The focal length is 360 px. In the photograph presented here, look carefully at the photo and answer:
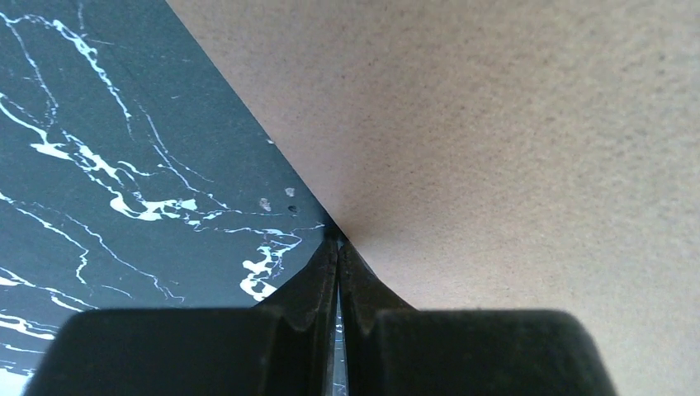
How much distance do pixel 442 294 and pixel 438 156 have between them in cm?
8.5

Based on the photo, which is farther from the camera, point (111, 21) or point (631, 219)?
point (631, 219)

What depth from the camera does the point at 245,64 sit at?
88mm

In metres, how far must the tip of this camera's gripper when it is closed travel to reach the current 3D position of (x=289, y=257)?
0.02

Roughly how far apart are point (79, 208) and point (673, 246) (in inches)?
8.32

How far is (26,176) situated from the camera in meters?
0.12

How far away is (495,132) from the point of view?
9.7 cm

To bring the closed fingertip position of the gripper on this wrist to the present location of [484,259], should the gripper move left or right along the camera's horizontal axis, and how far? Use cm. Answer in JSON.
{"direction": "right", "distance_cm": 5.8}

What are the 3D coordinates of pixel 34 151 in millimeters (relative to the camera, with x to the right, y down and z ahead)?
(-96, -16, 109)

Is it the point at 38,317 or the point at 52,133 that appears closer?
the point at 52,133

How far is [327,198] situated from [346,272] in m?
0.03

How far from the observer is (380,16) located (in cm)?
7.8

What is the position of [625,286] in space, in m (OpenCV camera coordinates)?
(0.114, 0.034, 0.142)

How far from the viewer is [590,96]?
0.285 ft

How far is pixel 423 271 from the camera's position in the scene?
152 millimetres

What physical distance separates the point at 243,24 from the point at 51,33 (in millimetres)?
46

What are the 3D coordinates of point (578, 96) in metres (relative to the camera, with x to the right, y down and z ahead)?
(0.058, -0.026, 0.087)

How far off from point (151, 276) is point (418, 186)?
0.431ft

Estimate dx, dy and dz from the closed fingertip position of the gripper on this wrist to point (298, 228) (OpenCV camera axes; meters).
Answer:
(-0.015, -0.007, -0.010)

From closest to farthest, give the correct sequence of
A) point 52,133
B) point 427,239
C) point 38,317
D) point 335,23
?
point 335,23, point 52,133, point 427,239, point 38,317

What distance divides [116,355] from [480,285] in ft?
0.49

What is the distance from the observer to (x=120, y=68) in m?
0.09

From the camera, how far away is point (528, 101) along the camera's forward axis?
8.9cm

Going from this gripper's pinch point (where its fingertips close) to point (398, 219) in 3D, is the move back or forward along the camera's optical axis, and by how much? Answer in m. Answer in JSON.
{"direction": "back", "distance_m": 0.022}

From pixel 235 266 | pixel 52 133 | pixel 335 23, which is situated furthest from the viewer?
pixel 235 266

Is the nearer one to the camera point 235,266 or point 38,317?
point 235,266

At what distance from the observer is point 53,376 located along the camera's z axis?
0.096 ft
